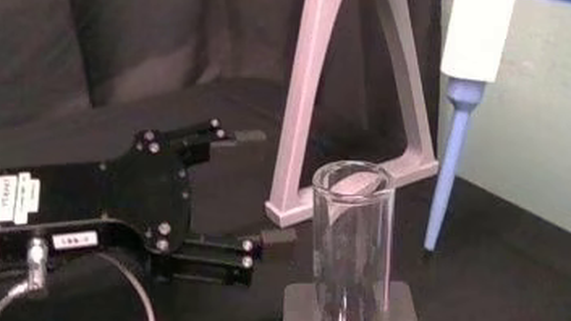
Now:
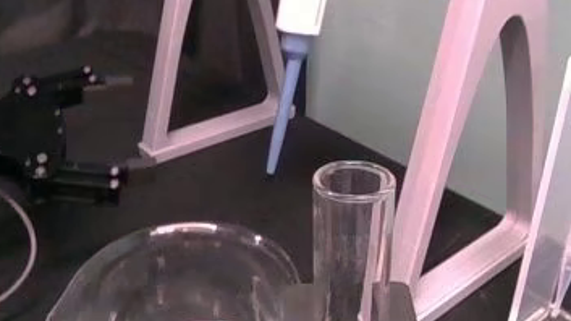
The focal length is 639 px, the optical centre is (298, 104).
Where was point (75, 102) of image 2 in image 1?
[200, 160]
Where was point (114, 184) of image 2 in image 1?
[246, 262]
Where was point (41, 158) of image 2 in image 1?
[163, 228]
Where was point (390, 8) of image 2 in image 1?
[537, 50]
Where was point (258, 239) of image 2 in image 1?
out of view
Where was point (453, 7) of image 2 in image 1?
out of view
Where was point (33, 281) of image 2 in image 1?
out of view
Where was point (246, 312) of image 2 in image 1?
out of view
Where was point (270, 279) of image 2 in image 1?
out of view
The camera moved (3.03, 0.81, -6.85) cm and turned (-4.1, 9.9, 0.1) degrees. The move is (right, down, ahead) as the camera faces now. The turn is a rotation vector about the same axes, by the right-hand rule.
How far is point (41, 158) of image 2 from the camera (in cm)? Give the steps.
In image 1: (163, 228)
Lens distortion: small
Corrected for the turn = (163, 228) rotated by (4.1, -9.9, -0.1) degrees = (45, 187)
Shift in y = 187 − 158 = 29 px
Pixels from centre = 187 − 104 = 83 px
Depth = (focal length × move down − pixels from centre × move ahead) ÷ shift = (639 × 0.81 − 83 × (-6.85)) ÷ 29 = (517.59 − (-568.55)) ÷ 29 = 1086.14 ÷ 29 = 37.5 cm
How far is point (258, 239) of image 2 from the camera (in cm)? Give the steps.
In image 1: out of view, so can't triangulate
Depth by eye ≈ 29.2 cm
